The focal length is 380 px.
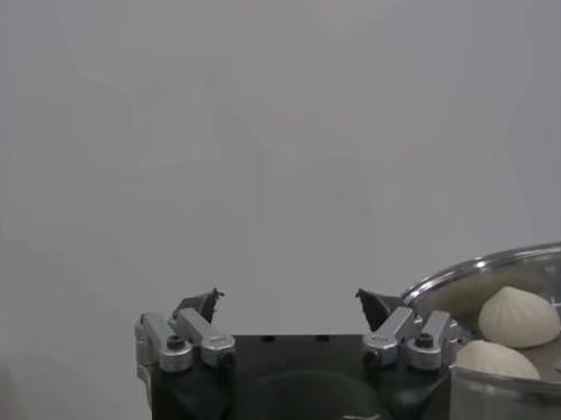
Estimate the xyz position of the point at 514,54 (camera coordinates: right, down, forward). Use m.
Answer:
(0.398, -0.265, 0.647)

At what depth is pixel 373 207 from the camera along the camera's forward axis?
648mm

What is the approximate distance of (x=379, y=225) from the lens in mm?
651

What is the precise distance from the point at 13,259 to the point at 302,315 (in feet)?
1.608

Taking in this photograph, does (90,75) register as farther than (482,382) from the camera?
Yes

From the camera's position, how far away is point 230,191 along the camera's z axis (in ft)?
2.055

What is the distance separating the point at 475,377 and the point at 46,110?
2.202 feet

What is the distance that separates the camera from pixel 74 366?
62.0 centimetres

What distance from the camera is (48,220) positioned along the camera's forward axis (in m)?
0.601

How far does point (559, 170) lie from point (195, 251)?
0.644 m

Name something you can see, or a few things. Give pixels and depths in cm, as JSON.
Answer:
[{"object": "steamer", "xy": [542, 257], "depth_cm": 45.1}]

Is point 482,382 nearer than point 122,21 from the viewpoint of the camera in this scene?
Yes

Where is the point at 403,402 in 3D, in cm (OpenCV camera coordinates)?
(4.6, 7.2, 14.1)

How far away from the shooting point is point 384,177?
646mm

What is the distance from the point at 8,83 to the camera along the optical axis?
0.584m

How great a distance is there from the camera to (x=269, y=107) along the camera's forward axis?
62.5 centimetres

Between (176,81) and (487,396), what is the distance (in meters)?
0.578

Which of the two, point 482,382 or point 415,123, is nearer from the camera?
point 482,382
